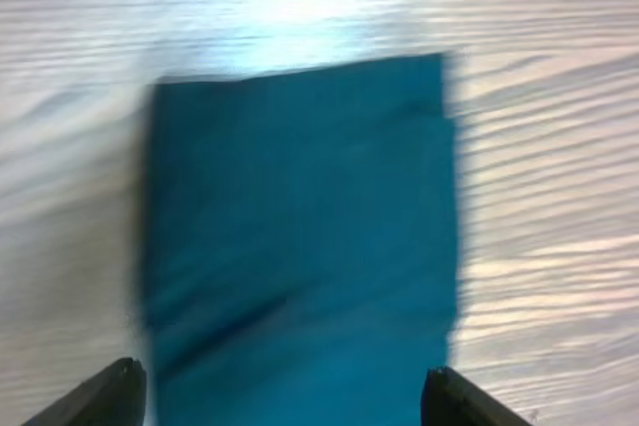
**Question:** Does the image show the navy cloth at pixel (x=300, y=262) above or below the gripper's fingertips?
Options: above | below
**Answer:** above

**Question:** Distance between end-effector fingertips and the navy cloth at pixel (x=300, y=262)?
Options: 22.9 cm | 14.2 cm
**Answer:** 14.2 cm

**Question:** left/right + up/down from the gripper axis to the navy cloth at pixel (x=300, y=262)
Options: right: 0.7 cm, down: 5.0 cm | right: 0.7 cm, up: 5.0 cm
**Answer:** right: 0.7 cm, down: 5.0 cm

